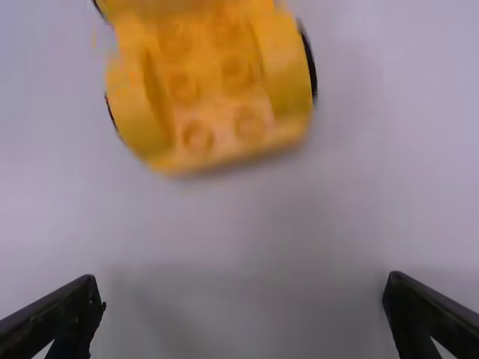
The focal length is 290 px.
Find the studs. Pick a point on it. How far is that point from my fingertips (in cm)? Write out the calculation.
Where the fingertips would meet: pixel (242, 290), depth: about 9.5 cm
Studs: pixel (248, 124), depth: about 8.7 cm
Forward = object depth - fingertip depth = 8.7 - 9.5 = -0.8 cm
Right of the fingertips: about 0.2 cm
Down from the fingertips: about -5.2 cm
Distance = sqrt(forward^2 + right^2 + down^2) = sqrt((-0.8)^2 + 0.2^2 + (-5.2)^2) = 5.3 cm
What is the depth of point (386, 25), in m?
0.11
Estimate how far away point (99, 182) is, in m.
0.11
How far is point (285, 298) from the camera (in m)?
0.10
